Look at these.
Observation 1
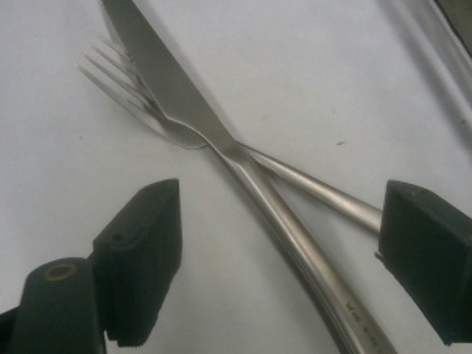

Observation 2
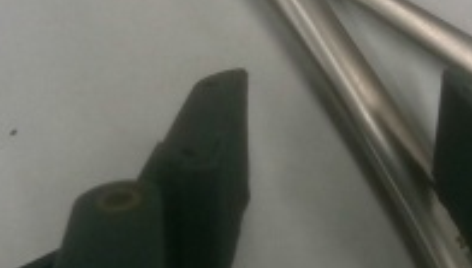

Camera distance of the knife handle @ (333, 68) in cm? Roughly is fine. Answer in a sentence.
Its depth is about 11 cm.
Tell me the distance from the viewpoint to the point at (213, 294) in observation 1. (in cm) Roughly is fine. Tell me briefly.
14 cm from the camera.
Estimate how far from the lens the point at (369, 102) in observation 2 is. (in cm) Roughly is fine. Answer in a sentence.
It's roughly 11 cm from the lens.
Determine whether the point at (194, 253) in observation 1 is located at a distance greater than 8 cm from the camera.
yes
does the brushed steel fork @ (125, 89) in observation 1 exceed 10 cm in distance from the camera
yes
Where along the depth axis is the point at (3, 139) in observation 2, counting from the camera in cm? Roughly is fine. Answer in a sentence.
I'd estimate 13 cm.
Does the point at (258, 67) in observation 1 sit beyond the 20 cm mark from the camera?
no
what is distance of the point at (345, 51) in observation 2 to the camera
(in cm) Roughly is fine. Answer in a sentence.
It's about 11 cm away.
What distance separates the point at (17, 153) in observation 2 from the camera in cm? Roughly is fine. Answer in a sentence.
It's 13 cm away.
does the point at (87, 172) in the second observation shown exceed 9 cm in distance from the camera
yes
